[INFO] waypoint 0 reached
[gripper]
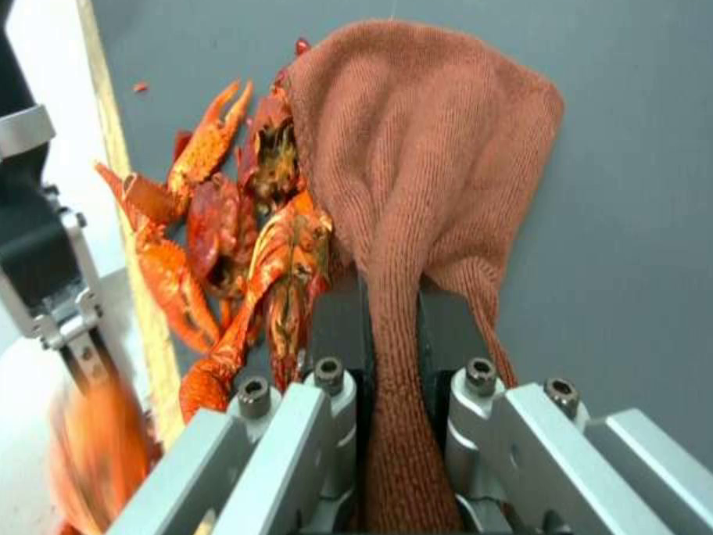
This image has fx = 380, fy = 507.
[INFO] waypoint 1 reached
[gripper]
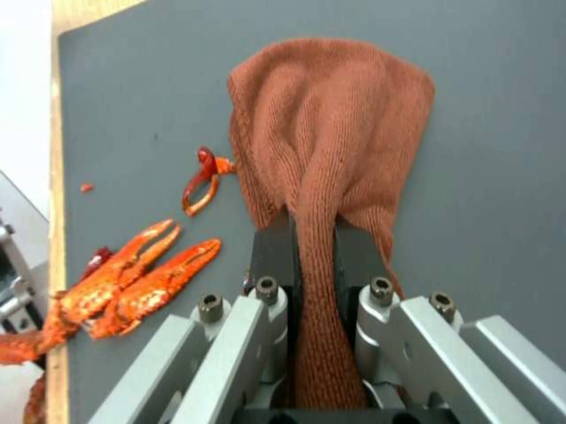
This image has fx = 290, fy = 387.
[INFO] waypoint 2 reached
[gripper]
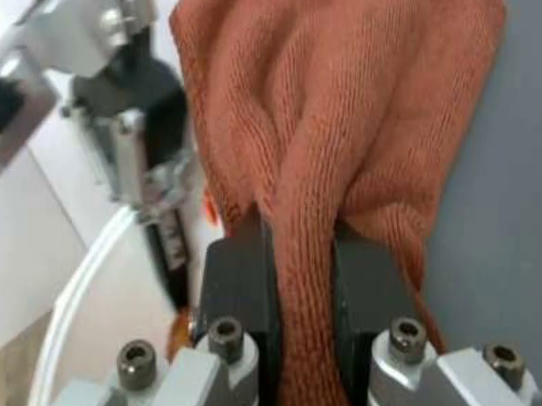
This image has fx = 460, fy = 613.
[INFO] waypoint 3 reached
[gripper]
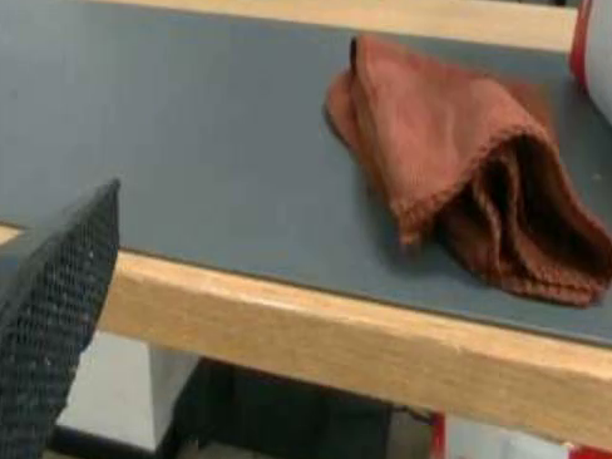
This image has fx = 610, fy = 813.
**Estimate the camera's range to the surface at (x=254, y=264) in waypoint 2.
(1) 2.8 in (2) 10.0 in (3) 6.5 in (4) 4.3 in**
(4)

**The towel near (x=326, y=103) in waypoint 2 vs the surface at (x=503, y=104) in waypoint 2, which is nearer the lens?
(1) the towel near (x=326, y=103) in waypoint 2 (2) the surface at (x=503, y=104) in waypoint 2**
(1)

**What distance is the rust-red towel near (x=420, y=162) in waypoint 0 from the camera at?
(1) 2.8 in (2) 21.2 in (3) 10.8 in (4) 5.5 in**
(4)

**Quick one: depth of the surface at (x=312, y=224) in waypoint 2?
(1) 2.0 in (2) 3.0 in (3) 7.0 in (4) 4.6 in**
(4)

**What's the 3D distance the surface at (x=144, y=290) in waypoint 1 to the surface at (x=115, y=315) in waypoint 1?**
0.6 in

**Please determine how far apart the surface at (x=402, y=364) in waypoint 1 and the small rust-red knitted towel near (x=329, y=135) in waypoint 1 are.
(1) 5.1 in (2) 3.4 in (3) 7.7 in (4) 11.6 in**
(2)

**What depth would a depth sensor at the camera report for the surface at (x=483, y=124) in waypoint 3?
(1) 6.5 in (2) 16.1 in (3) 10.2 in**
(3)

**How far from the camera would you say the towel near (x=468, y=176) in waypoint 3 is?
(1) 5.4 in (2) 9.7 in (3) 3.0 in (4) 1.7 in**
(2)

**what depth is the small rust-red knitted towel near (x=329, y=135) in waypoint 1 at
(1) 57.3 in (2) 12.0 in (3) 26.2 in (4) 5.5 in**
(4)

